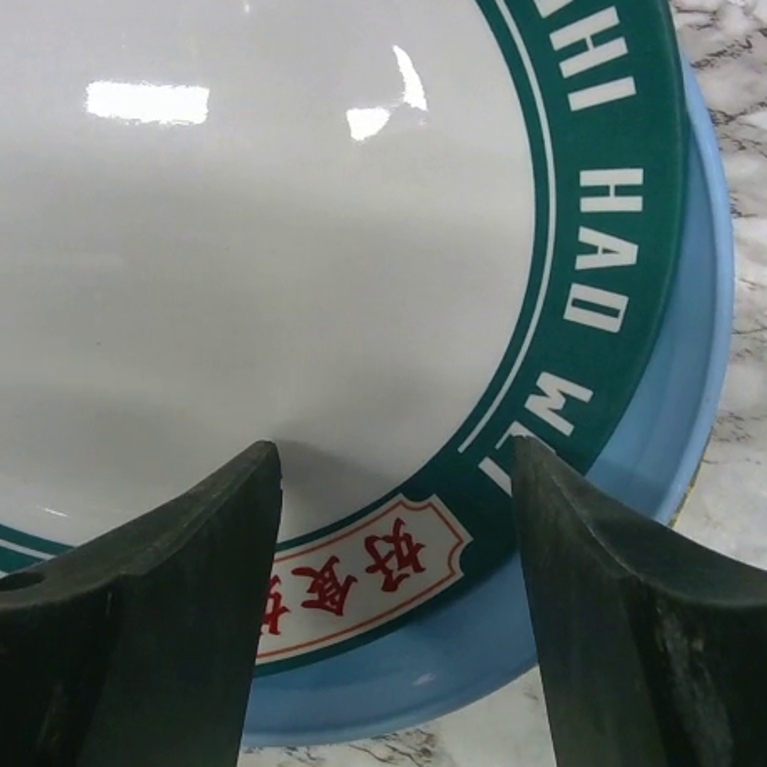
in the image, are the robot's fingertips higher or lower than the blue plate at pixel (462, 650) higher
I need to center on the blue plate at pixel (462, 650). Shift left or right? right
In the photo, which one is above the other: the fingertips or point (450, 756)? the fingertips
